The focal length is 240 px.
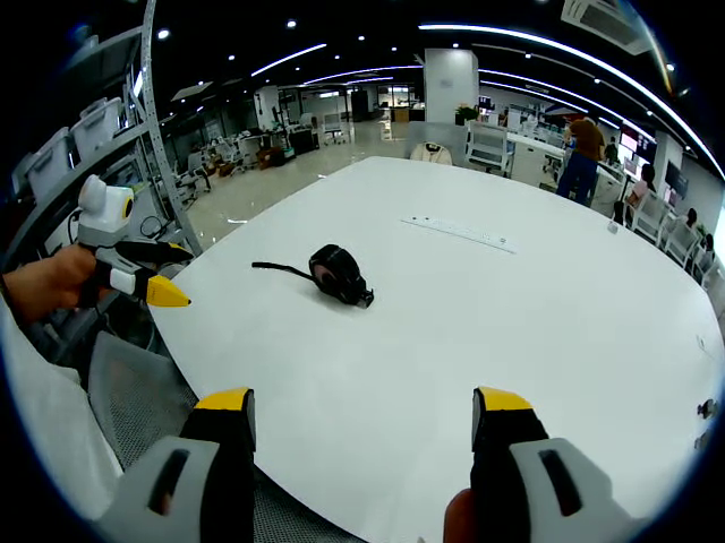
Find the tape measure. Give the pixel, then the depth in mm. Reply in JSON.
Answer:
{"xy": [337, 273], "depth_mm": 351}

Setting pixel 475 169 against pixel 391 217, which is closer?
pixel 391 217

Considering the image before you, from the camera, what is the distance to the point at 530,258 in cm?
44.2

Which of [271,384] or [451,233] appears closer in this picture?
[271,384]

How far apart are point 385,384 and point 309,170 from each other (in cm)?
397.1

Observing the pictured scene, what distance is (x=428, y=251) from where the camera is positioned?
481 millimetres

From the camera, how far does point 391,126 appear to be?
5.159 meters

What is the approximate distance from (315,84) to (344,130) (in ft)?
5.686

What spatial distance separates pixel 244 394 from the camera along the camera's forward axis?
0.094 metres

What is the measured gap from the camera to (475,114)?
2.626 metres

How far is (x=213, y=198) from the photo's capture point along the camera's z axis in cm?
337.6

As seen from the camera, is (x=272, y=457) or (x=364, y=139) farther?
(x=364, y=139)

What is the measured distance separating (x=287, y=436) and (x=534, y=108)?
268.13 inches

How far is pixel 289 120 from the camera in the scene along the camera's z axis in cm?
462.6

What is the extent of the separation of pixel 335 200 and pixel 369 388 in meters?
0.581

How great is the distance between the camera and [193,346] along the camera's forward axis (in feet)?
1.103

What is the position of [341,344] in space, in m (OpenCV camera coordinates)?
(-0.036, 0.093, 0.333)

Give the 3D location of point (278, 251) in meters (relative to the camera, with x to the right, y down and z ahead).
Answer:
(-0.205, -0.064, 0.525)
